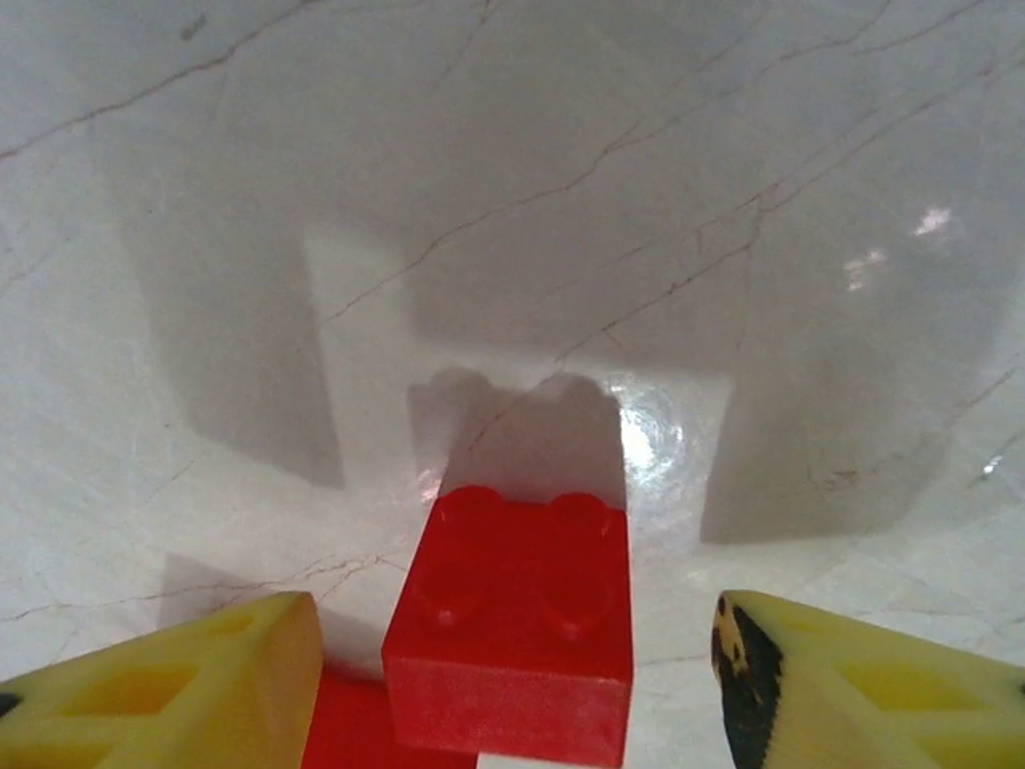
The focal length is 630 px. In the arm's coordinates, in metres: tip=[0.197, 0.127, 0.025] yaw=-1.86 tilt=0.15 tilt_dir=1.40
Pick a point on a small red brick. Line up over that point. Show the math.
Small red brick: at (513, 641)
Where the gripper would land: (515, 623)
Error right in the image ≈ 0.001 m
Error up in the image ≈ 0.010 m, after correcting for the viewing angle (in raw pixels, the point is below the landing spot)
Image right, in the arm's axes = (cos(yaw), sin(yaw)) = (cos(-1.86), sin(-1.86)) = (-0.285, -0.958)
Image up, in the arm's axes = (-sin(yaw), cos(yaw)) = (0.958, -0.285)
Move = error right · image right + error up · image up = 0.001 · (-0.285, -0.958) + 0.010 · (0.958, -0.285) = (0.009, -0.004) m
Target = tip + move = (0.197, 0.127) + (0.009, -0.004) = (0.206, 0.123) m
Length of the move = √(0.009² + (-0.004)²) = 0.010 m
Lined up before moving (within 0.02 m)? 0.010 < 0.02, so yes
